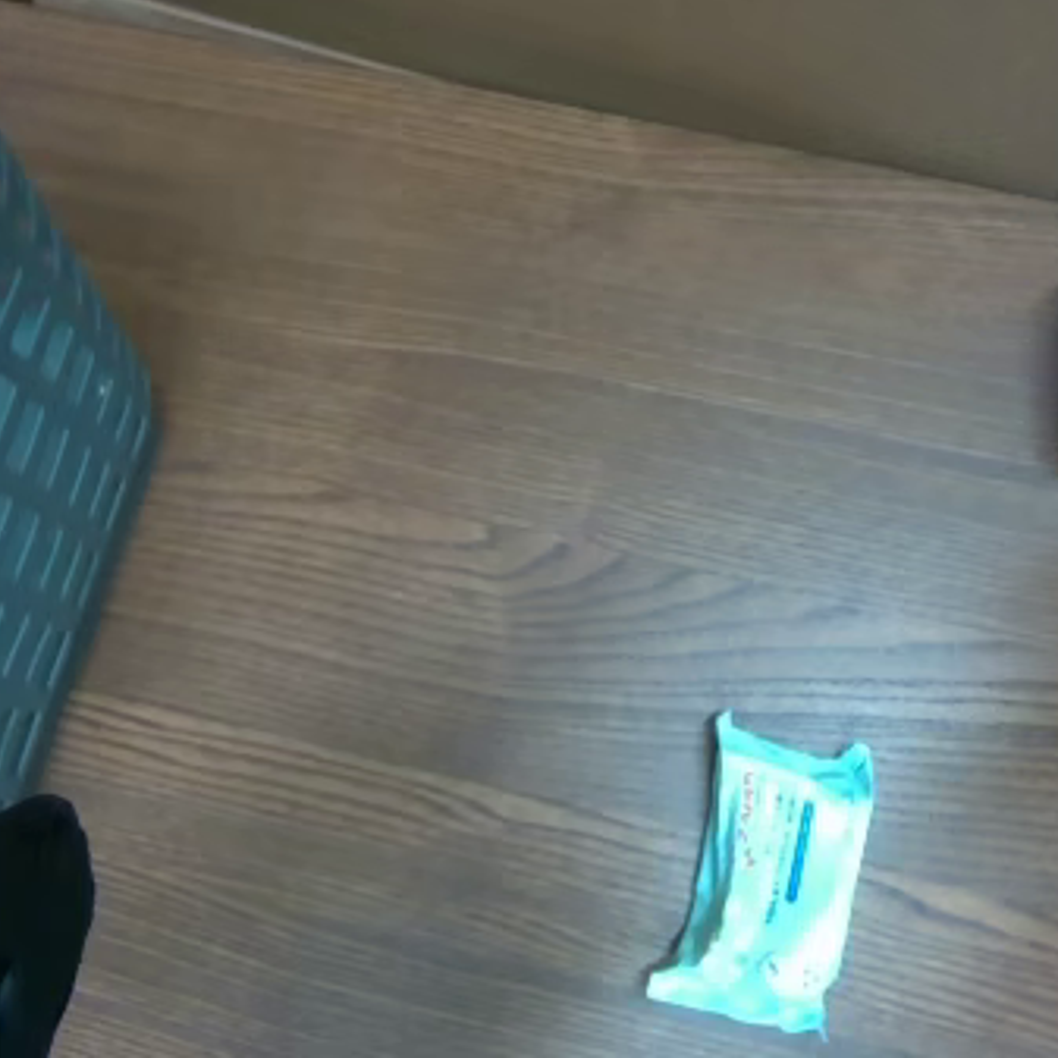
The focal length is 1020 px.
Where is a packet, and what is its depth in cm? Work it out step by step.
Position in the image: (751, 968)
Opposite edges: (701, 858), (850, 895)
Size in the image = √((850 - 701)² + (895 - 858)²) = 154 px
Real size ≈ 6.6 cm
Distance = focal length × real size / size in the image = 1020 × 6.6 / 154 = 43.7 cm
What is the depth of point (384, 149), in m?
0.582
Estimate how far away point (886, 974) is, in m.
0.454
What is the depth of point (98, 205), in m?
0.570
